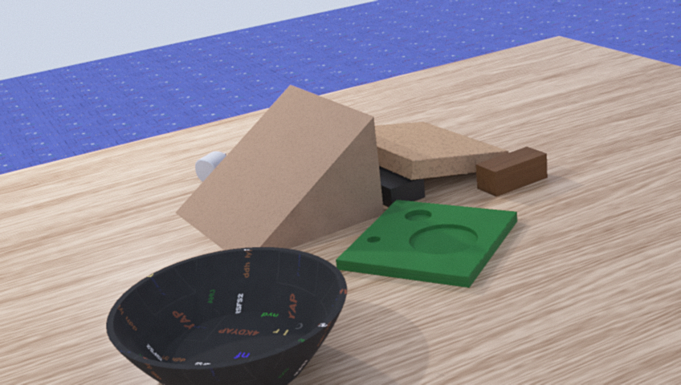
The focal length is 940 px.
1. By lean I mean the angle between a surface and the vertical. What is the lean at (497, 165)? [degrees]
90
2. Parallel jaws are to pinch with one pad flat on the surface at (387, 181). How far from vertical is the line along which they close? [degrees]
0
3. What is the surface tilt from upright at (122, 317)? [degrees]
26
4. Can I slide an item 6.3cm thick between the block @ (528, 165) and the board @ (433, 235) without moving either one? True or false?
false
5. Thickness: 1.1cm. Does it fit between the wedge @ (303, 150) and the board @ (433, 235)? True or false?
false
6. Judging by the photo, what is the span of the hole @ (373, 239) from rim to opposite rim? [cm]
1.0
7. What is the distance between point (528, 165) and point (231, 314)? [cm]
28.9
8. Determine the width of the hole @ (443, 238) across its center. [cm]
4.9
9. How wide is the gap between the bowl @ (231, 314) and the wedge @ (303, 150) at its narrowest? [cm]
7.2
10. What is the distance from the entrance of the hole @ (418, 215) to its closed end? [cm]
0.4
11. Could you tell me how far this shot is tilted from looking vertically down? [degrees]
67
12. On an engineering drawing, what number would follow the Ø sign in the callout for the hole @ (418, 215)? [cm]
2.1
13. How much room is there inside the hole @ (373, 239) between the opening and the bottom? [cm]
0.4
